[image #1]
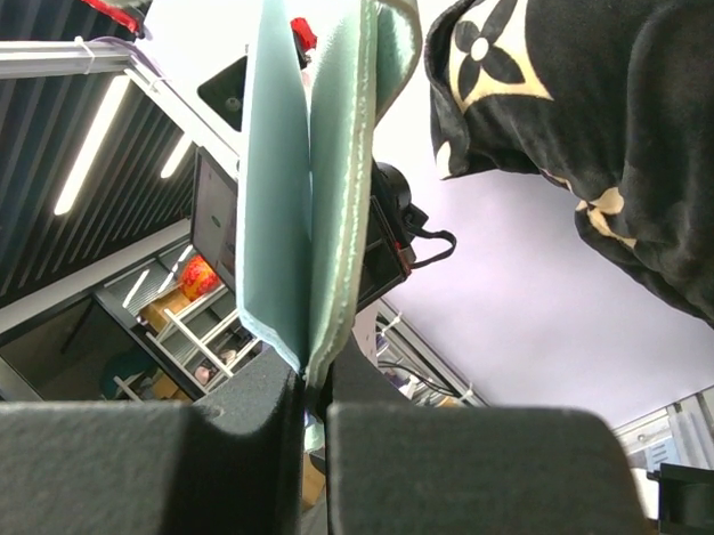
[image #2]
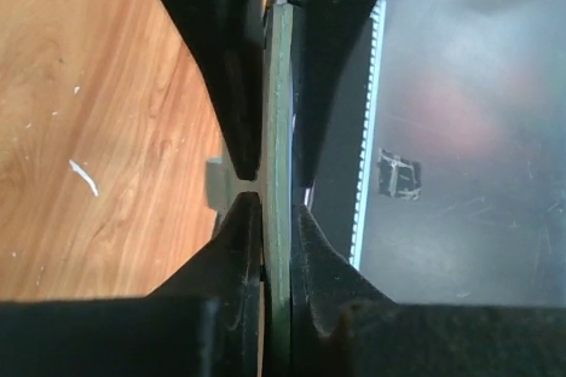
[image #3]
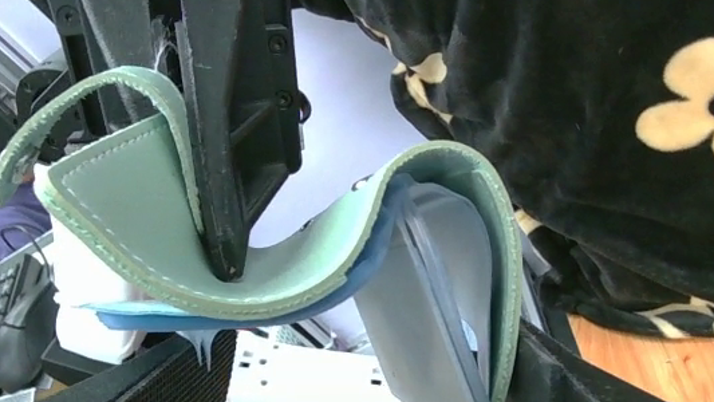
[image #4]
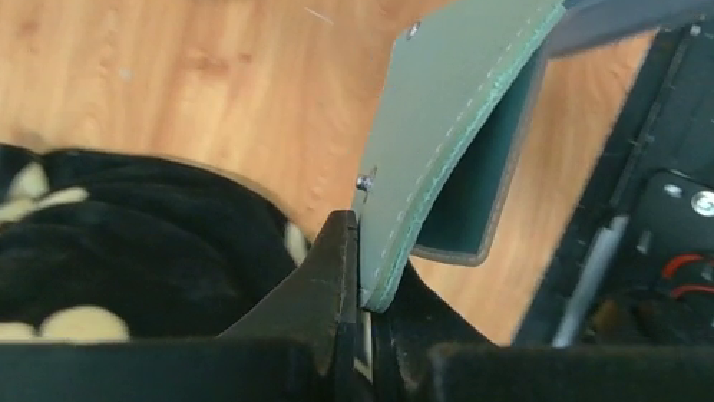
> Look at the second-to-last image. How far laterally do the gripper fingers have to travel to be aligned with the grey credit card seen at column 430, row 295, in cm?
Right: 1.5 centimeters
